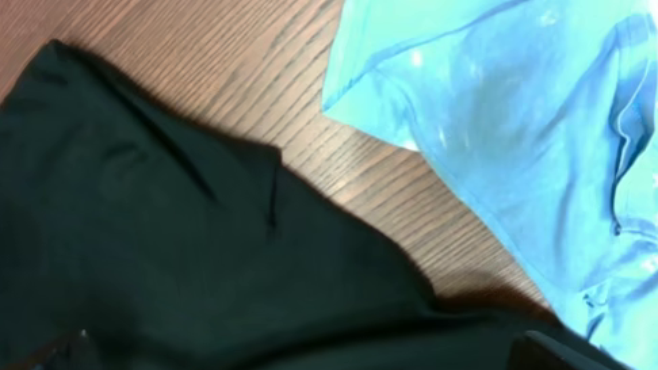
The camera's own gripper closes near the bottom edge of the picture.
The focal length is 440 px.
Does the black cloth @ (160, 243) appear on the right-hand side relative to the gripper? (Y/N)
N
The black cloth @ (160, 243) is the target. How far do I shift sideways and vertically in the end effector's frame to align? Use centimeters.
12.7 cm left and 13.1 cm down.
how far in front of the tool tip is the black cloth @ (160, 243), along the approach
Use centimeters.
26.3 cm forward.
